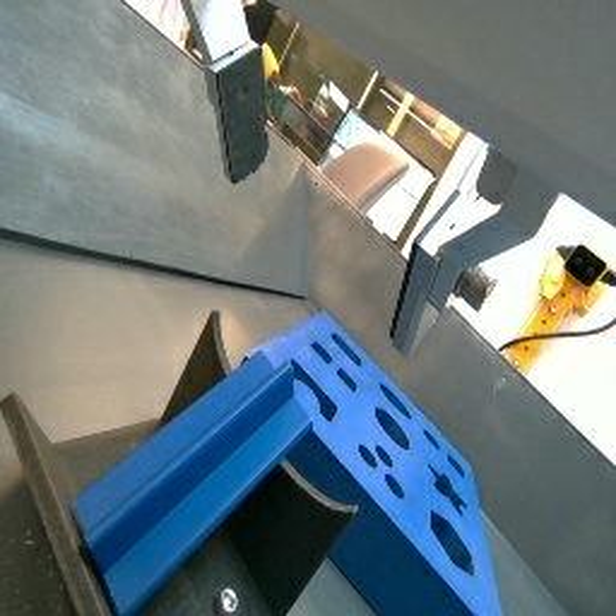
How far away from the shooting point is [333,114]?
10.686 feet

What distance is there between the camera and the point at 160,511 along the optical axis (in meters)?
0.151

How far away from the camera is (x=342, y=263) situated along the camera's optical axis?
65.8cm

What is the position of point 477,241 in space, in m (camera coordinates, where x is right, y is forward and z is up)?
(0.046, 0.098, 0.013)

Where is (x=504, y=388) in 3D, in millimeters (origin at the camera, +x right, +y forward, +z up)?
(295, 542, -88)

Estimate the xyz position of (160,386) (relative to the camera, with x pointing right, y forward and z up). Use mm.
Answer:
(-104, 277, -43)

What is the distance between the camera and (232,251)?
1.622ft

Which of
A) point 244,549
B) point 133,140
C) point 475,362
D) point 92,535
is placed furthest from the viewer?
point 475,362

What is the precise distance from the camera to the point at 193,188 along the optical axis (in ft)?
1.448

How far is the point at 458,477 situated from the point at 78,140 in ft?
1.444

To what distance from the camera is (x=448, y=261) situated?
105 millimetres

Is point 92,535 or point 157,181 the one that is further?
point 157,181

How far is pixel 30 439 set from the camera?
14.7 cm

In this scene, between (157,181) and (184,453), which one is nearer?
(184,453)

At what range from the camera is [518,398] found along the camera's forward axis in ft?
1.750

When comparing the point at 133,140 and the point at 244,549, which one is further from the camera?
the point at 133,140

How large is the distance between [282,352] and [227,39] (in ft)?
0.721

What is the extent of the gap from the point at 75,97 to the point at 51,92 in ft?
0.066

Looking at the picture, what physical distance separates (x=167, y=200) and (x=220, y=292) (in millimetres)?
100

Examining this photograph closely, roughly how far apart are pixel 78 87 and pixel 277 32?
149.68 inches

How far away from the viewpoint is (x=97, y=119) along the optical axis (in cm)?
34.2

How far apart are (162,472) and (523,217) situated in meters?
0.141

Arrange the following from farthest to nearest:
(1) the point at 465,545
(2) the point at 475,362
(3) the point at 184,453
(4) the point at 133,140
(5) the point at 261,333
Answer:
(2) the point at 475,362
(5) the point at 261,333
(4) the point at 133,140
(1) the point at 465,545
(3) the point at 184,453
